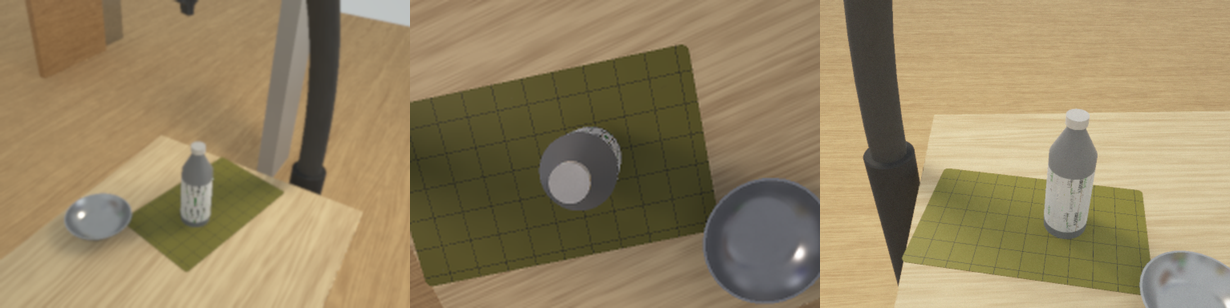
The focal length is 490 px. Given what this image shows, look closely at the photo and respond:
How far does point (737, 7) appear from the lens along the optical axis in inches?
21.20

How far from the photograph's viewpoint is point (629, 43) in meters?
0.55

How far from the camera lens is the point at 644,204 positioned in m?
0.56

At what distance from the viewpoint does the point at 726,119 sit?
0.55 m

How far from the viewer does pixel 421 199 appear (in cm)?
57.0

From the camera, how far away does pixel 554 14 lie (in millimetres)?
547

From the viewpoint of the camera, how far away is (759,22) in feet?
1.77

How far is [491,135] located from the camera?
0.56m

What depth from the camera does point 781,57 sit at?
0.54 m
